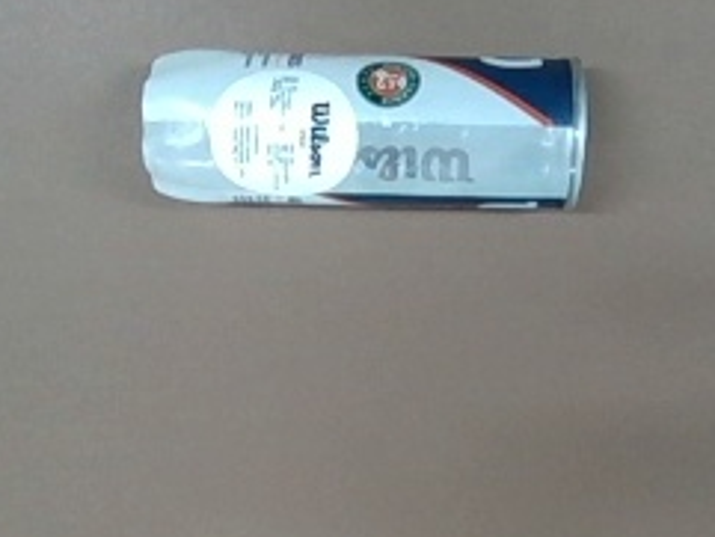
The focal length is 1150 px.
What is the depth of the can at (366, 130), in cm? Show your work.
Real span ~ 20.8 cm
Opposite edges: (143, 126), (582, 134)
Apparent span = sqrt((582 - 143)**2 + (134 - 126)**2) = 439 px
Depth = focal length * real span / apparent span = 1150 * 20.8 / 439 = 54.5 cm
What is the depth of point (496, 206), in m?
0.582
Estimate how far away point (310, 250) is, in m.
0.628
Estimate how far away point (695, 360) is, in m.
0.636
